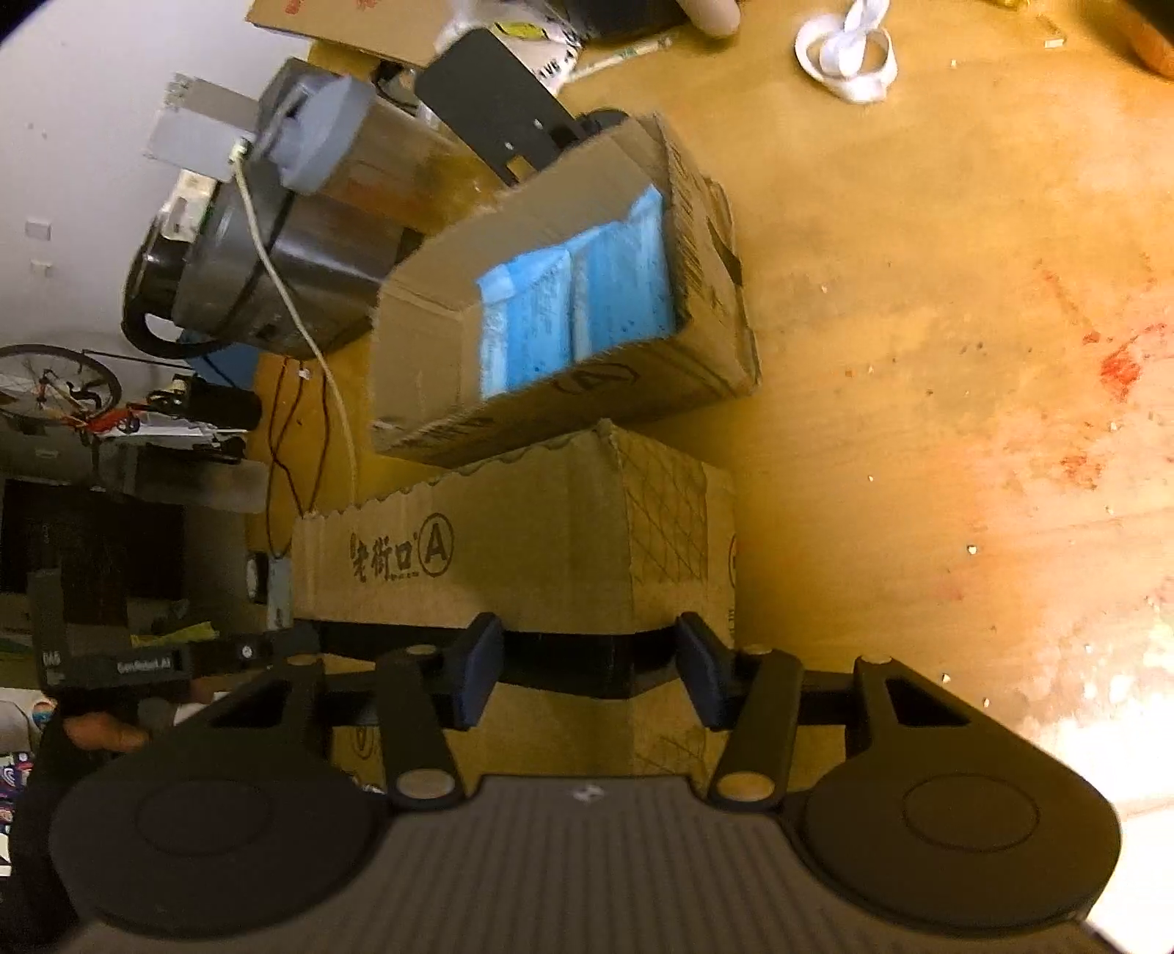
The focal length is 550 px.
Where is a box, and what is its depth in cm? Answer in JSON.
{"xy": [605, 531], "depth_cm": 13.2}
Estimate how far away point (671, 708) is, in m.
0.136
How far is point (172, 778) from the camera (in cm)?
4.6
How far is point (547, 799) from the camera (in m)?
0.053
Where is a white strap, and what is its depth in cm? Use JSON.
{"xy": [853, 87], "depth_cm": 21.3}
